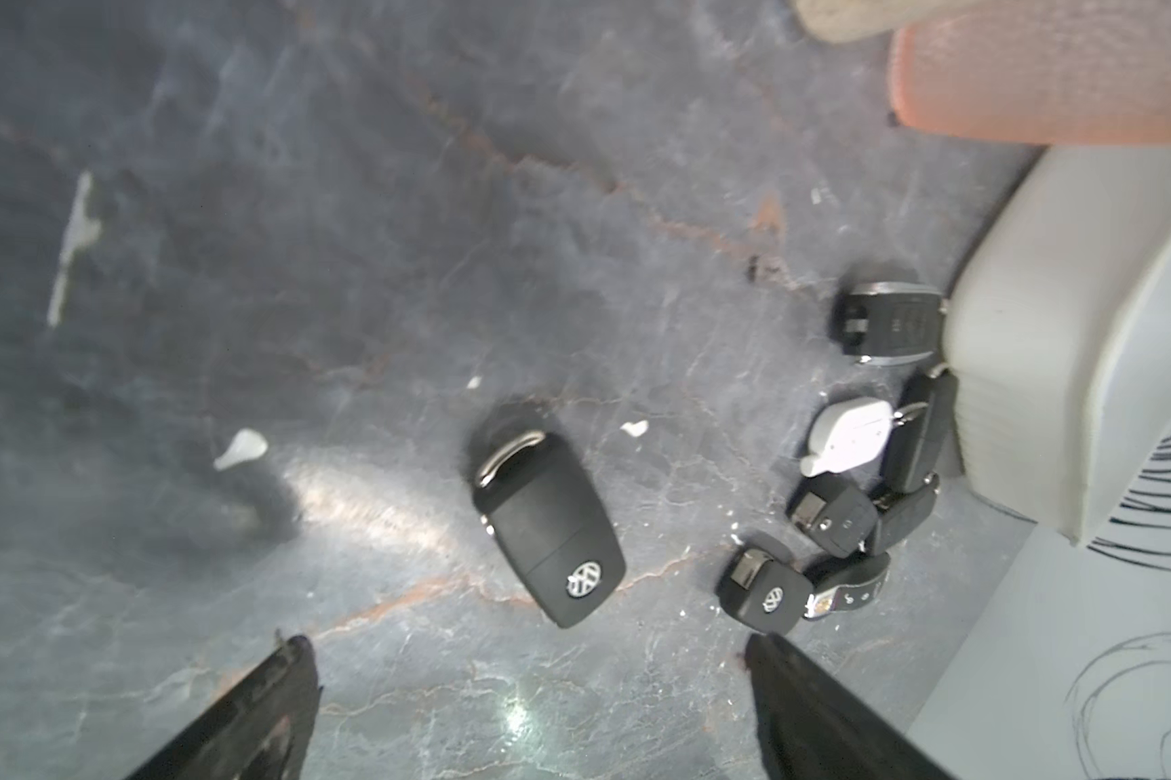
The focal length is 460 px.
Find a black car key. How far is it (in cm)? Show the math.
Position in the image: (538, 503)
Edge pixels: (506, 556), (597, 496)
Span in pixels = √((597 - 506)² + (556 - 496)²) = 109 px
Physical span ≈ 3.2 cm
Depth = focal length · physical span / span in pixels = 460 · 3.2 / 109 = 13.5 cm
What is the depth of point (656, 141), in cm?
12.8
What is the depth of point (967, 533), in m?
0.395
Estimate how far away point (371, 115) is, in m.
0.094
